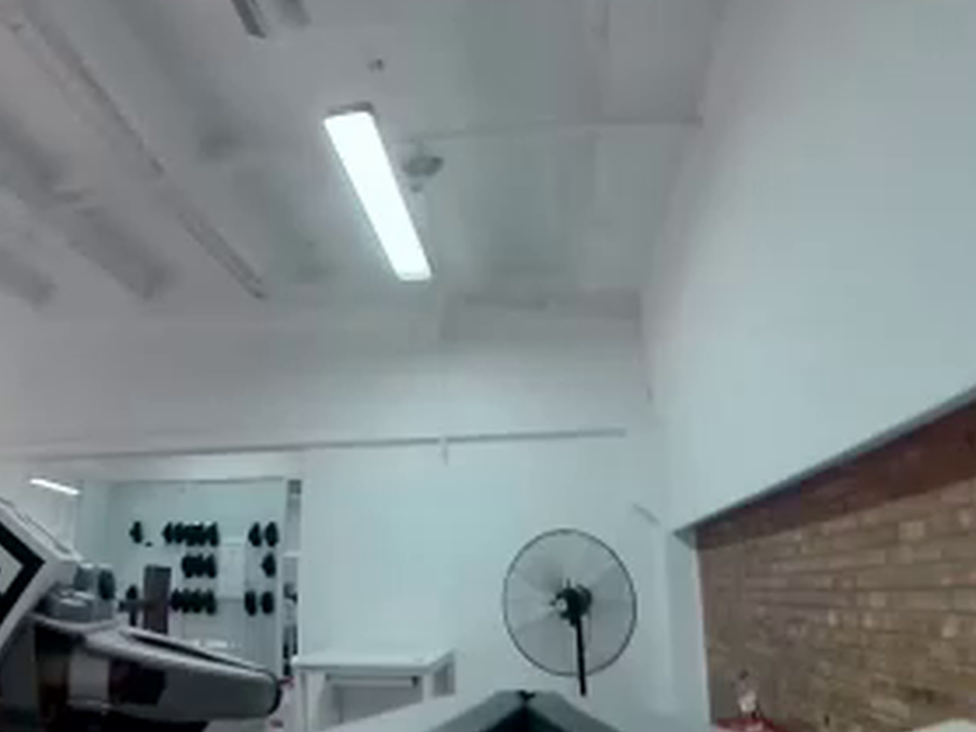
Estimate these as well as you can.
Input: To pick up the fan, how wide is it across?
Output: 2.4 feet.
Input: what depth is the fan at
Output: 9.2 feet.
